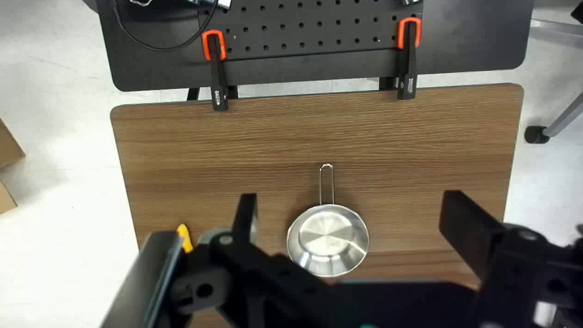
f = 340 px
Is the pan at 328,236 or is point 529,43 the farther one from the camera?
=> Point 529,43.
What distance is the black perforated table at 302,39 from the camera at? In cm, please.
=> 46.5 cm.
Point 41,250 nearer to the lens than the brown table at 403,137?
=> Nope.
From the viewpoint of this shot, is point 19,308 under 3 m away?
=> Yep.
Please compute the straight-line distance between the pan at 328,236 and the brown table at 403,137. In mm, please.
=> 208 mm.
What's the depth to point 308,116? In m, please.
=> 0.518 m.
